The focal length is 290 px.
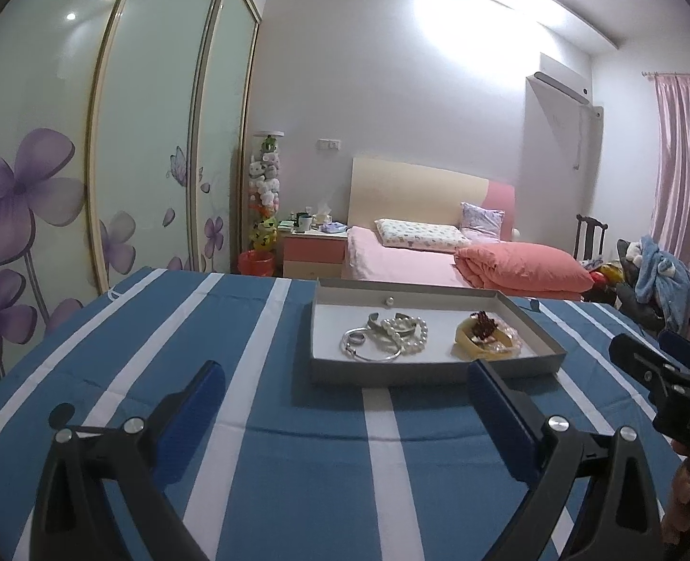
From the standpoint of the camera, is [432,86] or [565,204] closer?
[432,86]

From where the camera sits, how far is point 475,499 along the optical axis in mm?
157

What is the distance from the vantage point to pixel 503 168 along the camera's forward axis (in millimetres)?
2187

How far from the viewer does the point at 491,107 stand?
1.993 metres

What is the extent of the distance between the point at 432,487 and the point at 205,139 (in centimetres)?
175.2

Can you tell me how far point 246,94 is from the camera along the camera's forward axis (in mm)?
1850

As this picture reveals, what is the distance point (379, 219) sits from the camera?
7.089ft

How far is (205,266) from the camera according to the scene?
1.632m

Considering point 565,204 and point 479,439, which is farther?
point 565,204

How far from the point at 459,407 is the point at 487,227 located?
2.238 meters

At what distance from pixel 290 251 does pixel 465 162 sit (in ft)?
5.272

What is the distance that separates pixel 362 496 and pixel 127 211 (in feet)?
3.732

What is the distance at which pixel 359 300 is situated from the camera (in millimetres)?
450

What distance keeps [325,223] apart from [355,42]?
155.2cm

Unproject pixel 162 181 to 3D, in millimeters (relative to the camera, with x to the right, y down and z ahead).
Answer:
(-810, -438, 1064)

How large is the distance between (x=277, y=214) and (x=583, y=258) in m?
2.800

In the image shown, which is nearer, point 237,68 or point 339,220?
point 237,68

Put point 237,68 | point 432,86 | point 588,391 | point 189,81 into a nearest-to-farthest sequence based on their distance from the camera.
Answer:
point 588,391 < point 189,81 < point 237,68 < point 432,86

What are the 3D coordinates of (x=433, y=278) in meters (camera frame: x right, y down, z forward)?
(0.457, -0.010, 1.467)

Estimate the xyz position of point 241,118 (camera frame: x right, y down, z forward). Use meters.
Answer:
(-0.793, -1.238, 1.900)

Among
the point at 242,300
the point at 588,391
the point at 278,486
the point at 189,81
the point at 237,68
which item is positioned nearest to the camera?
the point at 278,486

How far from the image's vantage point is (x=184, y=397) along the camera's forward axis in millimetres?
77

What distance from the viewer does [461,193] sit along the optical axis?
2.190 m
